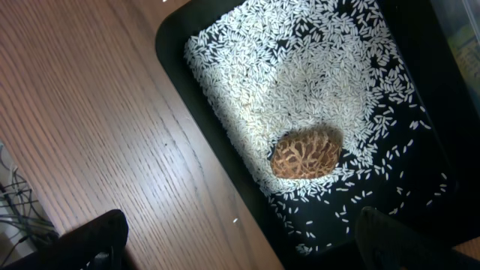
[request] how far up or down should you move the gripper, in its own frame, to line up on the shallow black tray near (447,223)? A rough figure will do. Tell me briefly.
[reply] Move the gripper 10 centimetres down.
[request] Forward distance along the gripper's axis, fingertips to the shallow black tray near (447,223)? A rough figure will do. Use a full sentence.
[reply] Along the gripper's pointing direction, the shallow black tray near (447,223) lies ahead of the fingertips by 9 centimetres.
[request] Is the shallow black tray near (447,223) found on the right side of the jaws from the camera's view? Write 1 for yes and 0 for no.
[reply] 1
